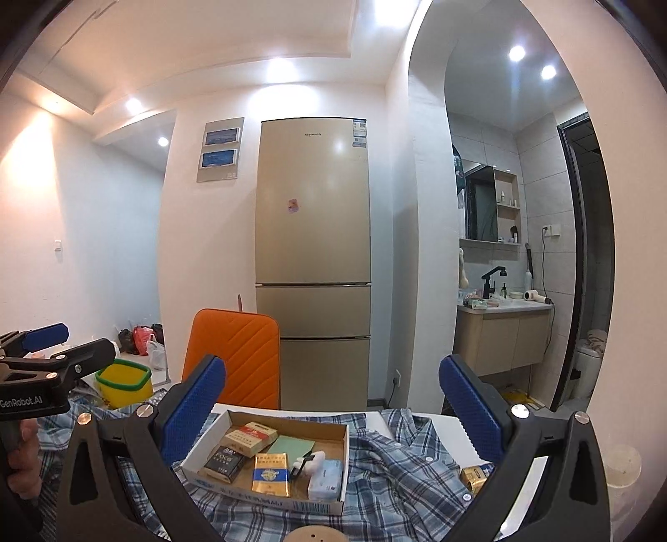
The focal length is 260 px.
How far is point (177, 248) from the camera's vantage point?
158.5cm

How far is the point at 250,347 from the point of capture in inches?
28.26

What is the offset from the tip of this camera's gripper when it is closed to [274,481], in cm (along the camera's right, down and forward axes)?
(-8.6, 25.0, 14.8)

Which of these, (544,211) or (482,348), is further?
(544,211)

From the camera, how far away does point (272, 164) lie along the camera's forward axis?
1.08 metres

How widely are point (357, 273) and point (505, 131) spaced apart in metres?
1.99

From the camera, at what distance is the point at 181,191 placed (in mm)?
1554

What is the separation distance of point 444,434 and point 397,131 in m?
1.63

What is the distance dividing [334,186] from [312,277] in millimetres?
420

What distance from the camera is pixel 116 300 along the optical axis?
2276 mm

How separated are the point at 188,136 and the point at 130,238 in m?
1.82

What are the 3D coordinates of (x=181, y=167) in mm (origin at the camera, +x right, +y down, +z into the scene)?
(-1138, -851, 1539)

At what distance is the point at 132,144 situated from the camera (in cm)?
194.4

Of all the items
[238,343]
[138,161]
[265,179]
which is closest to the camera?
[238,343]

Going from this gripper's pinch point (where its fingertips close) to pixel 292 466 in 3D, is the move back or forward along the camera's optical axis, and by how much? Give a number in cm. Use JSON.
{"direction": "forward", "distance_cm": 19.5}

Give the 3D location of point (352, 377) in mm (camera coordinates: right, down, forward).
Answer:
(94, 464, 1168)

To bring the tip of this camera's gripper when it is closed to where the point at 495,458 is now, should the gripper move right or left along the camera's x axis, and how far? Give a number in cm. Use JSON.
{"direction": "right", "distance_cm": 4.9}

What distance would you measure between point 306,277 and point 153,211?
3.10 meters

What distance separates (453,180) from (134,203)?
3482 millimetres

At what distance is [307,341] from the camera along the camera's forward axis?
1144 millimetres

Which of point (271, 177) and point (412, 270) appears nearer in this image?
point (271, 177)

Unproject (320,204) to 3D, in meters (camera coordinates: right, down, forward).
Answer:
(-0.056, -0.341, 1.104)

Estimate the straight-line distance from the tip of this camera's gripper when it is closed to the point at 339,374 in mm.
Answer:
1111

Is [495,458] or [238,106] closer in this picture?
[495,458]

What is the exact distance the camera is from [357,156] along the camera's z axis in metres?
1.09

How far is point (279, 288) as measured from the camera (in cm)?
112.3

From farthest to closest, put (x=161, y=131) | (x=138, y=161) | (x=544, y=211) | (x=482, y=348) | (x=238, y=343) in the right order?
(x=138, y=161) > (x=161, y=131) > (x=544, y=211) > (x=482, y=348) > (x=238, y=343)
